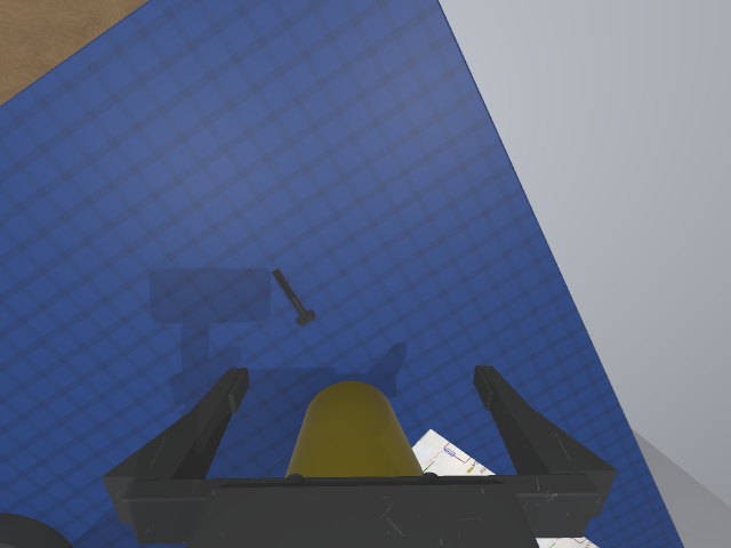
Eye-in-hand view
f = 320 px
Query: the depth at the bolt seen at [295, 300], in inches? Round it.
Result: approx. 7in
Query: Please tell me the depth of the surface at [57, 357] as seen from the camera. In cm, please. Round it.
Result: approx. 19cm
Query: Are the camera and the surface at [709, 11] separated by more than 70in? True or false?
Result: false
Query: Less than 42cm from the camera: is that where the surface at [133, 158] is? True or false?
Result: true
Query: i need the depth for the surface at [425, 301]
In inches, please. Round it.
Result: approx. 8in
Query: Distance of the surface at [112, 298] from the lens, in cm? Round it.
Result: approx. 19cm
